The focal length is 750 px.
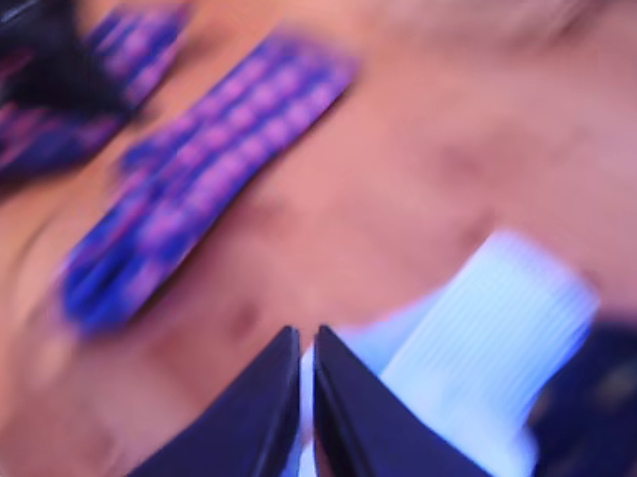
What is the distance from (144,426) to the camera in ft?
1.18

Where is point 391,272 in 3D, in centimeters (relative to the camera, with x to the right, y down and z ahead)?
(4.1, 1.9, 43.0)

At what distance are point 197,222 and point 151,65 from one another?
0.648ft

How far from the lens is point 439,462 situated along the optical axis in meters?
0.09

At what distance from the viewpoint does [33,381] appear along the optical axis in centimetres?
37.6

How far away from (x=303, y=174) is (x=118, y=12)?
23.0 cm

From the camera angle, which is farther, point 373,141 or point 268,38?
point 268,38

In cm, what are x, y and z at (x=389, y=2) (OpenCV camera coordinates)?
(5.9, -19.5, 61.1)

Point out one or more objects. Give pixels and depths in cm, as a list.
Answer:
- pale blue socks (482,340): 37.2 cm

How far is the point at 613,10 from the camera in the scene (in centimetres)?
65.7

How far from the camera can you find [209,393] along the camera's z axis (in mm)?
372

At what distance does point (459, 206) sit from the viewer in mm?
471

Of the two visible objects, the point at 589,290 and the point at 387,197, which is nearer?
the point at 589,290

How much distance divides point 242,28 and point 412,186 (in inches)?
9.49

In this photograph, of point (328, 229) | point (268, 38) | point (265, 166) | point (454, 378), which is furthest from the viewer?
point (268, 38)

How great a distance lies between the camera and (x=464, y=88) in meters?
0.57

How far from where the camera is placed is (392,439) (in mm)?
92

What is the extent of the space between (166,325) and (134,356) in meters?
0.02
